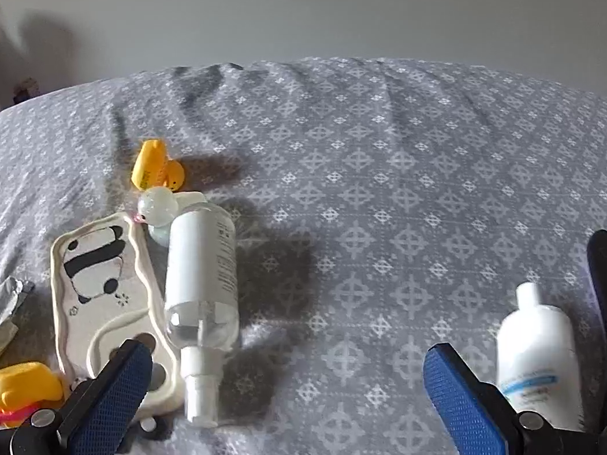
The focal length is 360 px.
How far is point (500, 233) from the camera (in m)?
0.21
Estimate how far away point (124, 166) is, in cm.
30.2
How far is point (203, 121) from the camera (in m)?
0.33
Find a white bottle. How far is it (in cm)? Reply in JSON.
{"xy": [201, 285], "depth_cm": 18.2}
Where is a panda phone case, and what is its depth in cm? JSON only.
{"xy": [108, 301], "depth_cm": 20.6}
